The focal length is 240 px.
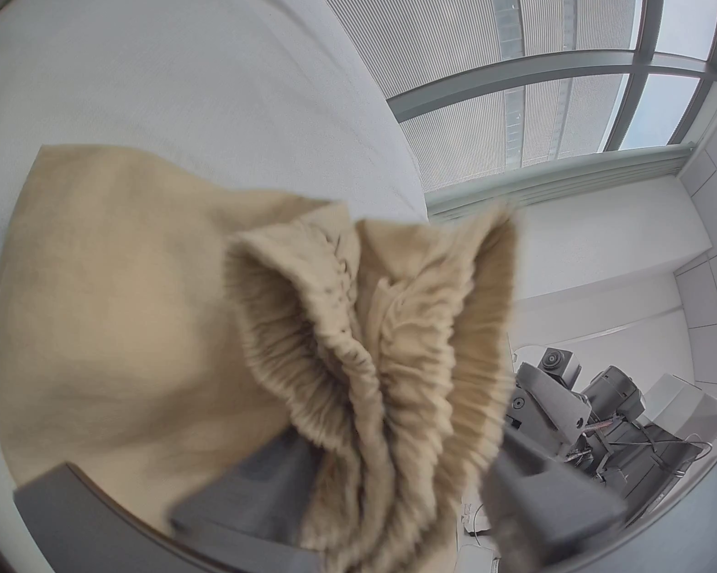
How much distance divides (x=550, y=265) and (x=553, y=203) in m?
0.535

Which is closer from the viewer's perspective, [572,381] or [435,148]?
[572,381]

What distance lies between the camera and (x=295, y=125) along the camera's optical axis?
0.272 meters

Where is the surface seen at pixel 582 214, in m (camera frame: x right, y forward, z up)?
(1.779, 1.332, 0.572)

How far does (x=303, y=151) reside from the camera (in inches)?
11.01

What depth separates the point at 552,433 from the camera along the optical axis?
106 mm

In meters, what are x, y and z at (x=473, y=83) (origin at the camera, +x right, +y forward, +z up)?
(0.543, 0.848, 1.015)

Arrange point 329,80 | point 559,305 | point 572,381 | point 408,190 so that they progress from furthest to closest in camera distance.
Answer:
point 559,305 → point 408,190 → point 329,80 → point 572,381

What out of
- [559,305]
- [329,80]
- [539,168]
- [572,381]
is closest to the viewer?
[572,381]

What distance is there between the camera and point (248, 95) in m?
0.200

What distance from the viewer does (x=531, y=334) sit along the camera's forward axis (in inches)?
77.91

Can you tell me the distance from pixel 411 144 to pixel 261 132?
1.332 m

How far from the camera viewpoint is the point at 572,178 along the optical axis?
1211 millimetres

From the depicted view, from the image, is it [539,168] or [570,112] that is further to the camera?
[539,168]

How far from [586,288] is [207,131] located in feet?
7.588

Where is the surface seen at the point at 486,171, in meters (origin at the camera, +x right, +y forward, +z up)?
(0.921, 1.462, 0.851)

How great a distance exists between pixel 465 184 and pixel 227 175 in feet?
5.510

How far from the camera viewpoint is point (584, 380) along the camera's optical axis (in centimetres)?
161.4

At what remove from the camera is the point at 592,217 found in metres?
1.291

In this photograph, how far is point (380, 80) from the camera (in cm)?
95.9

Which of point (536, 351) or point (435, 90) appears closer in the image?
point (435, 90)

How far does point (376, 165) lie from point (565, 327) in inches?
97.77

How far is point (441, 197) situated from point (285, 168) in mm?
1553
